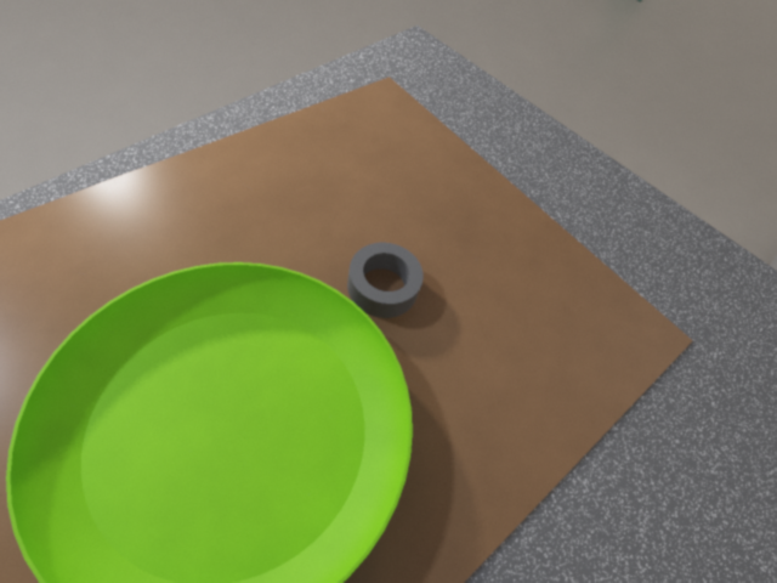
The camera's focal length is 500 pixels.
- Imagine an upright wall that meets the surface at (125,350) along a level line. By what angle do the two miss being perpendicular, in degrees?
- 26°
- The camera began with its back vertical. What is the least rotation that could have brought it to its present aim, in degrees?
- 56°
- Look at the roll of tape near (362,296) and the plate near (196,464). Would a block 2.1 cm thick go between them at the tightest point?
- nope
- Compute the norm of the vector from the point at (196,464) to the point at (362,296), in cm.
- 13.7 cm
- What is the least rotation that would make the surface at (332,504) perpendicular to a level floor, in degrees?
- 90°
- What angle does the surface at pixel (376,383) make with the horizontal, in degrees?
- 34°
